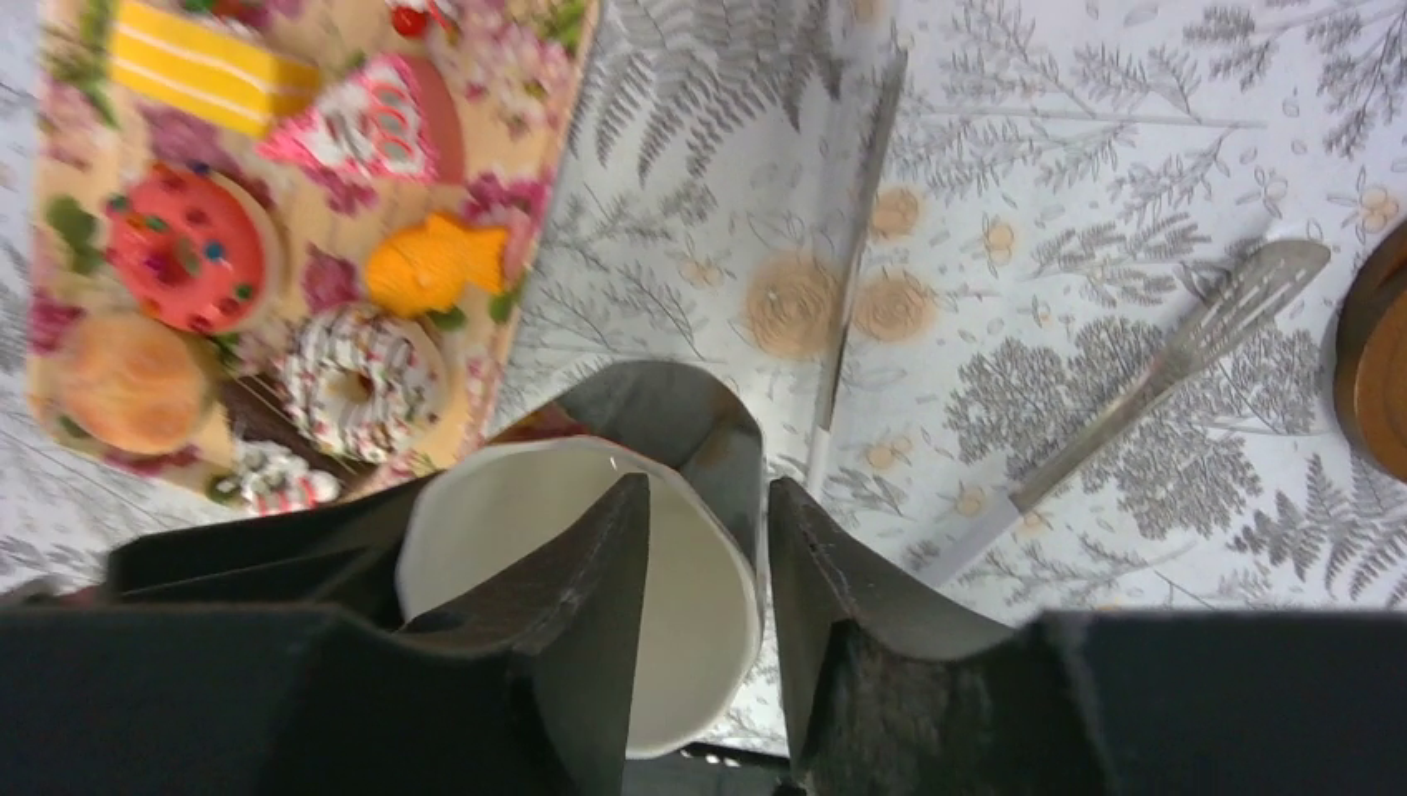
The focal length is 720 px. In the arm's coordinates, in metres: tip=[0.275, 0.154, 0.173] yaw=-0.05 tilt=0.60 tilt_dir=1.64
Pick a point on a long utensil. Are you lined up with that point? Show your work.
Long utensil: pixel (891, 90)
Spot straight below the gripper: (708, 483)
Offset right in the picture: about 0.059 m
Offset up in the picture: about 0.099 m
Picture right, in the arm's axes = (cos(yaw), sin(yaw)) = (cos(-0.05), sin(-0.05)) = (0.999, -0.050)
Picture up, in the arm's axes = (-sin(yaw), cos(yaw)) = (0.050, 0.999)
Move = offset right * picture right + offset up * picture up = 0.059 * (0.999, -0.050) + 0.099 * (0.050, 0.999) = (0.064, 0.096) m
Goal = tip + move = (0.275, 0.154) + (0.064, 0.096) = (0.339, 0.250) m
Distance to move = sqrt(0.064^2 + 0.096^2) = 0.115 m
Lined up (within 0.02 m)? 0.115 >= 0.02, so no
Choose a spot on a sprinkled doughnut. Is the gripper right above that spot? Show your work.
Sprinkled doughnut: pixel (364, 364)
Spot straight below the gripper: (708, 483)
Offset right in the picture: about -0.153 m
Offset up in the picture: about -0.005 m (measured parallel to the ground, though from here the point appears above the landing spot)
Picture right, in the arm's axes = (cos(yaw), sin(yaw)) = (cos(-0.05), sin(-0.05)) = (0.999, -0.050)
Picture up, in the arm's axes = (-sin(yaw), cos(yaw)) = (0.050, 0.999)
Move = offset right * picture right + offset up * picture up = -0.153 * (0.999, -0.050) + (-0.005) * (0.050, 0.999) = (-0.153, 0.003) m
Goal = tip + move = (0.275, 0.154) + (-0.153, 0.003) = (0.122, 0.157) m
Distance to move = sqrt((-0.153)^2 + 0.003^2) = 0.153 m
Lined up (within 0.02 m)? 0.153 >= 0.02, so no
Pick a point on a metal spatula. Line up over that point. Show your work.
Metal spatula: pixel (1276, 272)
Spot straight below the gripper: (708, 483)
Offset right in the picture: about 0.216 m
Offset up in the picture: about 0.029 m
Picture right, in the arm's axes = (cos(yaw), sin(yaw)) = (cos(-0.05), sin(-0.05)) = (0.999, -0.050)
Picture up, in the arm's axes = (-sin(yaw), cos(yaw)) = (0.050, 0.999)
Move = offset right * picture right + offset up * picture up = 0.216 * (0.999, -0.050) + 0.029 * (0.050, 0.999) = (0.217, 0.018) m
Goal = tip + move = (0.275, 0.154) + (0.217, 0.018) = (0.492, 0.172) m
Distance to move = sqrt(0.217^2 + 0.018^2) = 0.218 m
Lined up before moving (within 0.02 m)? 0.218 >= 0.02, so no
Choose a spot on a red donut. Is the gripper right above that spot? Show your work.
Red donut: pixel (193, 252)
Spot straight below the gripper: (708, 483)
Offset right in the picture: about -0.224 m
Offset up in the picture: about 0.041 m
Picture right, in the arm's axes = (cos(yaw), sin(yaw)) = (cos(-0.05), sin(-0.05)) = (0.999, -0.050)
Picture up, in the arm's axes = (-sin(yaw), cos(yaw)) = (0.050, 0.999)
Move = offset right * picture right + offset up * picture up = -0.224 * (0.999, -0.050) + 0.041 * (0.050, 0.999) = (-0.222, 0.052) m
Goal = tip + move = (0.275, 0.154) + (-0.222, 0.052) = (0.053, 0.206) m
Distance to move = sqrt((-0.222)^2 + 0.052^2) = 0.228 m
Lined up (within 0.02 m)? 0.228 >= 0.02, so no
